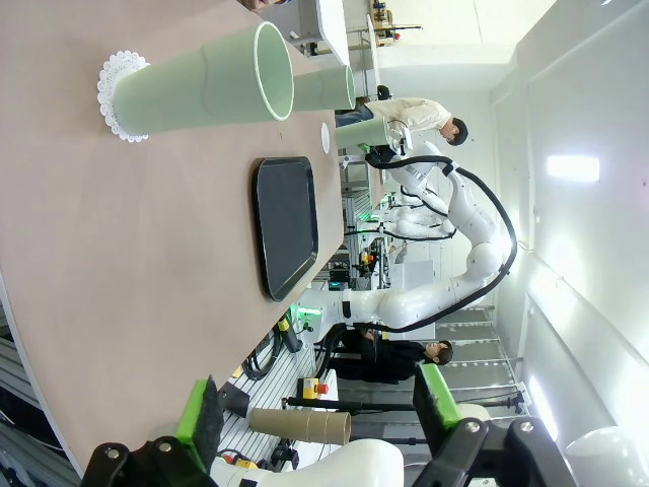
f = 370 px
distance from camera to point 575,159?
Options: 2.6 m | 5.7 m | 12.2 m
2.6 m
Is the camera more than 1.9 m away from point 512,166?
Options: No | Yes
Yes
Who's closer to the camera, point 57,458 or point 498,167?
Options: point 57,458 | point 498,167
point 57,458
Estimate the camera's range to point 500,323.
Options: 4.7 m | 2.2 m | 1.1 m
4.7 m
